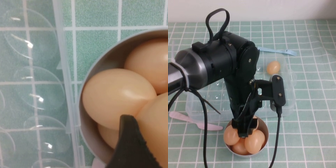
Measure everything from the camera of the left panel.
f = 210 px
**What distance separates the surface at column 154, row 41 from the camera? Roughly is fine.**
It's roughly 159 mm from the lens.

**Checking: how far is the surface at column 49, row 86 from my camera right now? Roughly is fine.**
Estimated at 195 mm.

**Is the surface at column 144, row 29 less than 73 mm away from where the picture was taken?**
No.

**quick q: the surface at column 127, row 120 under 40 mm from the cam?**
No.

